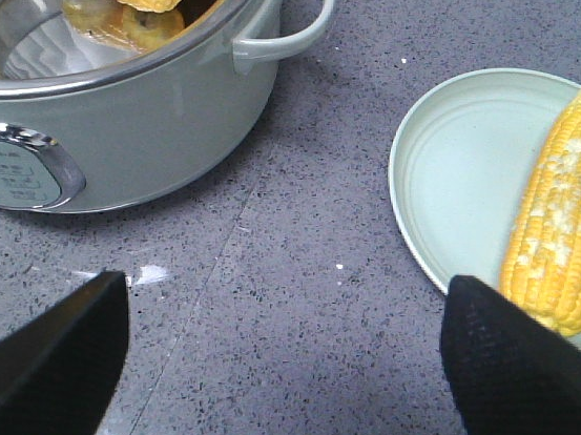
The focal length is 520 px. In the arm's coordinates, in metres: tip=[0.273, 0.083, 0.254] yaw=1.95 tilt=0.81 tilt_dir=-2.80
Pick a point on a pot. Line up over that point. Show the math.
Pot: at (75, 124)
Spot straight below the gripper: (270, 382)
Gap right in the picture ≈ -0.093 m
Gap up in the picture ≈ 0.098 m
Picture right, in the arm's axes = (cos(yaw), sin(yaw)) = (cos(1.95), sin(1.95)) = (-0.370, 0.929)
Picture up, in the arm's axes = (-sin(yaw), cos(yaw)) = (-0.929, -0.370)
Move = gap right × picture right + gap up × picture up = -0.093 × (-0.370, 0.929) + 0.098 × (-0.929, -0.370) = (-0.057, -0.123) m
Target = tip + move = (0.273, 0.083) + (-0.057, -0.123) = (0.216, -0.040) m
Length of the move = √((-0.057)² + (-0.123)²) = 0.136 m
Lined up before moving (within 0.02 m)? 0.136 ≥ 0.02, so no
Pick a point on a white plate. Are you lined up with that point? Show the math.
White plate: at (467, 142)
Spot straight below the gripper: (270, 382)
Gap right in the picture ≈ 0.134 m
Gap up in the picture ≈ 0.162 m
Picture right, in the arm's axes = (cos(yaw), sin(yaw)) = (cos(1.95), sin(1.95)) = (-0.370, 0.929)
Picture up, in the arm's axes = (-sin(yaw), cos(yaw)) = (-0.929, -0.370)
Move = gap right × picture right + gap up × picture up = 0.134 × (-0.370, 0.929) + 0.162 × (-0.929, -0.370) = (-0.200, 0.065) m
Target = tip + move = (0.273, 0.083) + (-0.200, 0.065) = (0.073, 0.148) m
Length of the move = √((-0.200)² + 0.065²) = 0.210 m
Lined up (within 0.02 m)? 0.210 ≥ 0.02, so no
